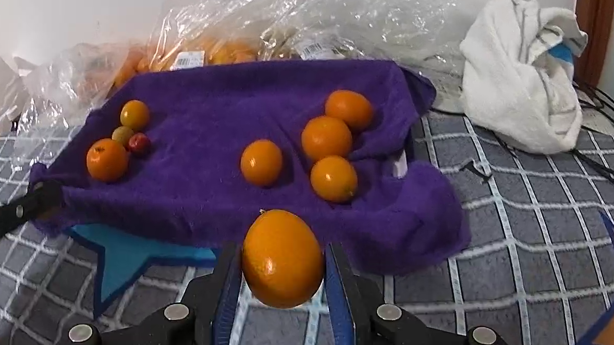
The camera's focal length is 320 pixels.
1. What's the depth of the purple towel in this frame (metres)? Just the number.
0.166
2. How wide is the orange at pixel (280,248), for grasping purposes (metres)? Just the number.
0.029
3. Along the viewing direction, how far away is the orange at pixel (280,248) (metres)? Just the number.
0.107
